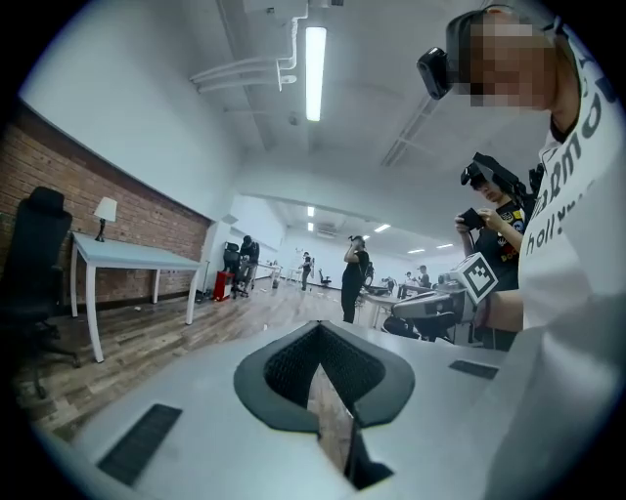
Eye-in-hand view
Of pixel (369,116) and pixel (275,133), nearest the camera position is pixel (369,116).
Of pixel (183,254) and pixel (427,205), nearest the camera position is pixel (183,254).
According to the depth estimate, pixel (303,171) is 2.71 m from the camera.
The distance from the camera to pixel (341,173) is 2.72 m.
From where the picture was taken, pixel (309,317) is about 2.82 m away.
